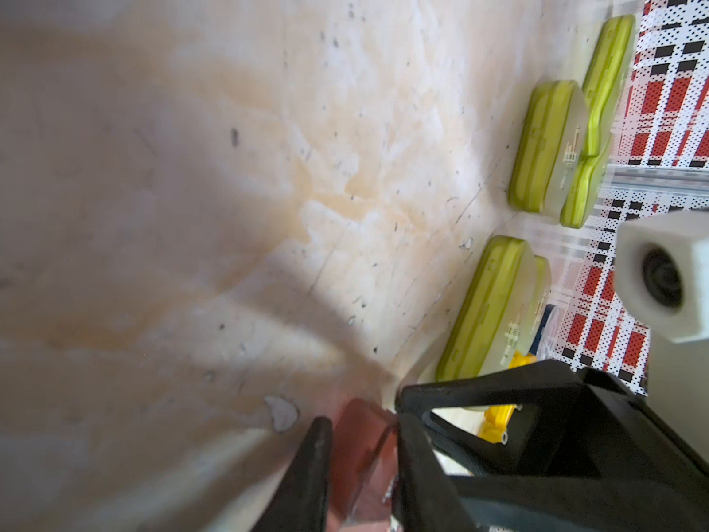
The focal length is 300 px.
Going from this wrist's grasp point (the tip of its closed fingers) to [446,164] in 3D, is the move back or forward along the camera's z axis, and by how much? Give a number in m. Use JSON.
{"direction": "forward", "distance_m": 0.024}

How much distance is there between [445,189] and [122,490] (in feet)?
0.419

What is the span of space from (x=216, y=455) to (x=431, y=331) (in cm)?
10.6

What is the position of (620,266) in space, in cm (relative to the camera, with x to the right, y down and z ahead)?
(10.3, 0.0, 11.3)

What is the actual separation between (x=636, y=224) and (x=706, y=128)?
30.21 inches

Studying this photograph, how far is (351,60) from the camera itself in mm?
74

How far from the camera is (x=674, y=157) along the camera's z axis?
62.8 cm

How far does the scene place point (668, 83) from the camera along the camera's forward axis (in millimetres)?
521

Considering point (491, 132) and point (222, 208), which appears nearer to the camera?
point (222, 208)

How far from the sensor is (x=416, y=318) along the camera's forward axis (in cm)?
13.4

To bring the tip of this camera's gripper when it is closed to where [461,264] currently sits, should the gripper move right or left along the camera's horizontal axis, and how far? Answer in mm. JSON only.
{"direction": "right", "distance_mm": 54}

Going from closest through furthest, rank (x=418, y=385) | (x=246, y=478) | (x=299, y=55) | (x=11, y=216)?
1. (x=11, y=216)
2. (x=299, y=55)
3. (x=246, y=478)
4. (x=418, y=385)

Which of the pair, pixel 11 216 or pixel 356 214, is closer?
pixel 11 216

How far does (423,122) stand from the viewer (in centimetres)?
10.2

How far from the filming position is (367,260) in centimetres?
9.9

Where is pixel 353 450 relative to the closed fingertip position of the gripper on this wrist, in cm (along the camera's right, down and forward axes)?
(-0.3, 0.8, 0.4)

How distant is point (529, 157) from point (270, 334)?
0.558ft

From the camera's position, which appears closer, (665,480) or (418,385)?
(665,480)

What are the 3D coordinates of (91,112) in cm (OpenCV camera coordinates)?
(-3.8, -2.1, 4.4)

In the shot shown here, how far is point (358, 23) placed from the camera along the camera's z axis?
73 mm

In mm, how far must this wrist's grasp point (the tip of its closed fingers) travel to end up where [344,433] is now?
12

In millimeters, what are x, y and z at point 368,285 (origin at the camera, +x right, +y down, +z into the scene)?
(5, 6, 102)

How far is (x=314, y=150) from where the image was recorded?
0.241 feet

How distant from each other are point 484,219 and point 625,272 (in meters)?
0.067

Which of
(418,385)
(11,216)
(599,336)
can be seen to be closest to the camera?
(11,216)

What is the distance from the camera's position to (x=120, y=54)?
45 millimetres

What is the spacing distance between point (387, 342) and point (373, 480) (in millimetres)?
44
